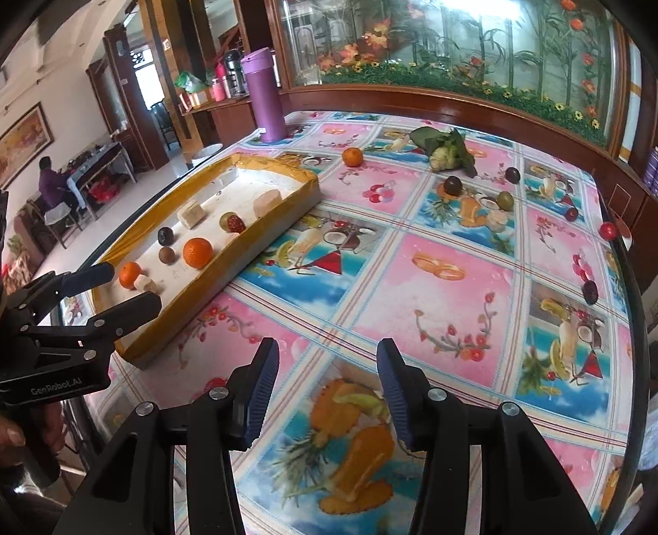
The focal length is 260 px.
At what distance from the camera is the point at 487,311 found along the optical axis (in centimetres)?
19.3

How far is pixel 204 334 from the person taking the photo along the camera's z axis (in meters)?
0.211

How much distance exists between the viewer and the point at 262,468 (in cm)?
13.1

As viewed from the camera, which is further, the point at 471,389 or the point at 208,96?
the point at 208,96

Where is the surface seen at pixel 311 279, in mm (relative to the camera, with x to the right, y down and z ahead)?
(-16, 12, 241)

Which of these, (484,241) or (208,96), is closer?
(484,241)

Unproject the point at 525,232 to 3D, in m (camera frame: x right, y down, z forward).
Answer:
(0.242, -0.045, 0.250)

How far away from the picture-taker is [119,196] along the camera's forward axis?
268.3 centimetres

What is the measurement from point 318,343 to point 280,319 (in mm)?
41

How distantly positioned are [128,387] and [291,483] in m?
0.178

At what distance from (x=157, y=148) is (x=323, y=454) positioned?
166.76 inches

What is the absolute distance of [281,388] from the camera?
0.568 ft

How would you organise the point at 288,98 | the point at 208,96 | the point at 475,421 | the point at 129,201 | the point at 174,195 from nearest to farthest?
the point at 475,421, the point at 174,195, the point at 288,98, the point at 208,96, the point at 129,201

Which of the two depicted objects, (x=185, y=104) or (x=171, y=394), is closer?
(x=171, y=394)

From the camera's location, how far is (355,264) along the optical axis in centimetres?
24.6

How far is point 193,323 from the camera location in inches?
8.70

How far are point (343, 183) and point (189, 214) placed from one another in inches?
8.60

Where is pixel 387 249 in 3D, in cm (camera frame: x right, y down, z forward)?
(5.9, -1.8, 25.4)

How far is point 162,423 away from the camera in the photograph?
0.195ft

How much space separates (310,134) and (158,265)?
420mm

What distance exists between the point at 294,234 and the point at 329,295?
0.318ft

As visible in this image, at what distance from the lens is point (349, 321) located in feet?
0.678

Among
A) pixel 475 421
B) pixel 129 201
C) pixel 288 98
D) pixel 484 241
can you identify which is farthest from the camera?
pixel 129 201
